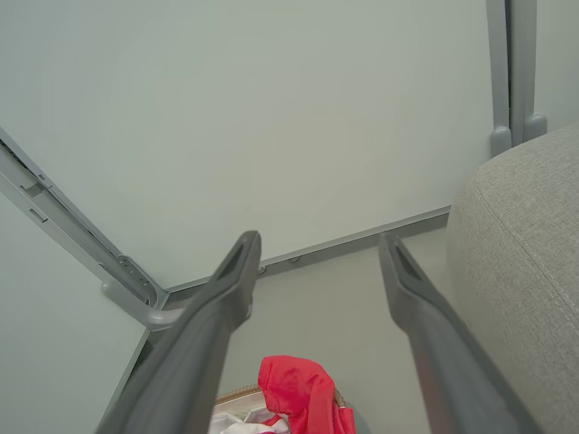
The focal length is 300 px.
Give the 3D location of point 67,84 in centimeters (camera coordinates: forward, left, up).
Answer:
(56.5, 41.7, 24.9)

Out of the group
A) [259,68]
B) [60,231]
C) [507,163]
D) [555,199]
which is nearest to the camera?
[555,199]

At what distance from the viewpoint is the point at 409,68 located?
1.674 feet

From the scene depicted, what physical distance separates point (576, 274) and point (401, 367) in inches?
15.45

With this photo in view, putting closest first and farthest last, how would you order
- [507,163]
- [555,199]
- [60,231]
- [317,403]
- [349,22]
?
[555,199] < [507,163] < [317,403] < [349,22] < [60,231]

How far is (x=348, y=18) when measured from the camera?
0.477 m

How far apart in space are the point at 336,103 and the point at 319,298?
1.473 feet

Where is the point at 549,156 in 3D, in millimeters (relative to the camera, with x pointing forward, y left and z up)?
(284, -270, 63)

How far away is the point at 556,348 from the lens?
0.193 metres

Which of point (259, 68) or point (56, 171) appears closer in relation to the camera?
point (259, 68)

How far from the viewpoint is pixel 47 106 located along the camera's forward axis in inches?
23.30

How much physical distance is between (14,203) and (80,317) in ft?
0.864

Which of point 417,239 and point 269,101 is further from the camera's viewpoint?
point 417,239

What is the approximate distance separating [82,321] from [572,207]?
0.827m

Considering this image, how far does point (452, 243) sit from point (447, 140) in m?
0.298

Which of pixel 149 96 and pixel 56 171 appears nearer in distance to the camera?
pixel 149 96

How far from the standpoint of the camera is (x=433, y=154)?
597 mm

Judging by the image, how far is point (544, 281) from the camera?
0.217 metres

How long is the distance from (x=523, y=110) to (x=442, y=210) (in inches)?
10.06

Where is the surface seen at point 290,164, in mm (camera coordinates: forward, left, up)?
(638, -3, 112)

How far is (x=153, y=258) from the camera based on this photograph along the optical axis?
83.0cm

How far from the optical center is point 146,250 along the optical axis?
812mm

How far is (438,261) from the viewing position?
0.652 metres
